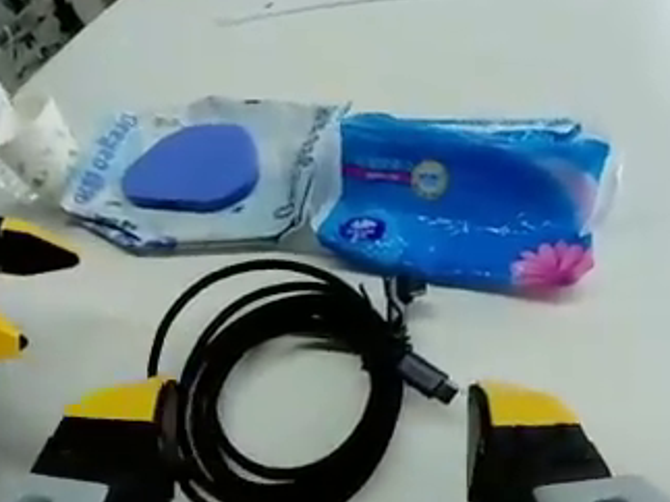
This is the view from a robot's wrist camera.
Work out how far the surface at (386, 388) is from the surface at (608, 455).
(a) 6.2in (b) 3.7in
b
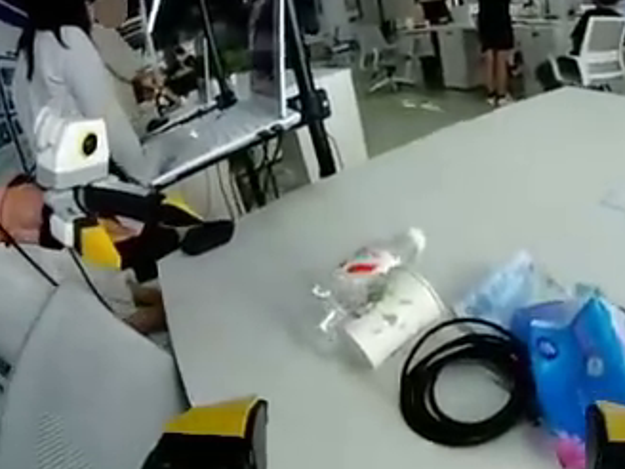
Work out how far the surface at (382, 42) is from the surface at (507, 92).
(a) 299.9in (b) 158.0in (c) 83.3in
c
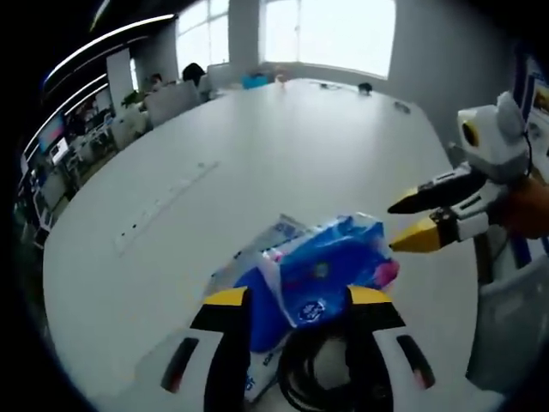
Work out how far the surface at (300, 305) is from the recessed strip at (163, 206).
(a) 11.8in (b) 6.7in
a
